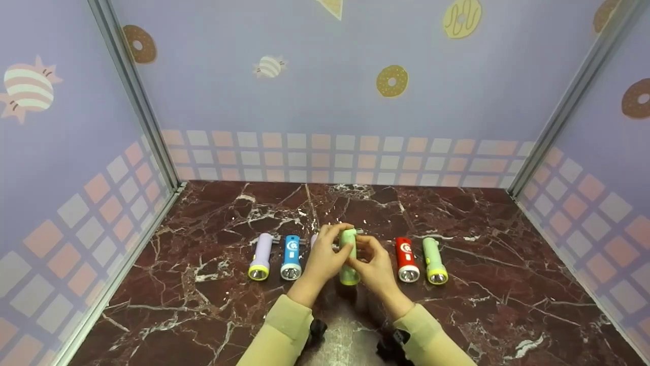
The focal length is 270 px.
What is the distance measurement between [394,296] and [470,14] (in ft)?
2.220

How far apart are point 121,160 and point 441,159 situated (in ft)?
3.138

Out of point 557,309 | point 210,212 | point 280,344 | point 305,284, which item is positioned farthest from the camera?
point 210,212

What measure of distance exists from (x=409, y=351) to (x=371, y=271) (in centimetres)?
14.7

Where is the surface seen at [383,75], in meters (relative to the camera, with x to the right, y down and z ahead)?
(0.154, -0.311, 0.734)

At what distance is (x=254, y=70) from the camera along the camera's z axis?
2.358 feet

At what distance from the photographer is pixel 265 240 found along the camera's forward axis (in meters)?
0.689

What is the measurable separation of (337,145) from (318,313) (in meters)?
0.503

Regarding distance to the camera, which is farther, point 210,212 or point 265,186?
point 265,186

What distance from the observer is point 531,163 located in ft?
2.890

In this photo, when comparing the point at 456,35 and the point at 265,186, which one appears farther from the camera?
the point at 265,186

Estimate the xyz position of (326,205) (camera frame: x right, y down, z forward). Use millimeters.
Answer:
(-4, 54, 842)

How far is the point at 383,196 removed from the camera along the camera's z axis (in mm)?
889

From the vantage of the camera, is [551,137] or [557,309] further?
[551,137]

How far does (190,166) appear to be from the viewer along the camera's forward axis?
0.909 m

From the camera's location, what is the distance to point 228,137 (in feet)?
2.765

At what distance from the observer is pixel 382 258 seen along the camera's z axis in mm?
540

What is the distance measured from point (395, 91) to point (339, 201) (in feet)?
1.201

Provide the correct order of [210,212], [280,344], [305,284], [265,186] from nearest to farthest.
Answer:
[280,344] < [305,284] < [210,212] < [265,186]

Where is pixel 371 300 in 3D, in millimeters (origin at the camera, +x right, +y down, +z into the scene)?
(100, 255, 606)

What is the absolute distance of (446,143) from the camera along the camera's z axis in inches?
34.11

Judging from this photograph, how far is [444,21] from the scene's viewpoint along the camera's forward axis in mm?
654

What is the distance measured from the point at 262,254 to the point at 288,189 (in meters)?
0.291
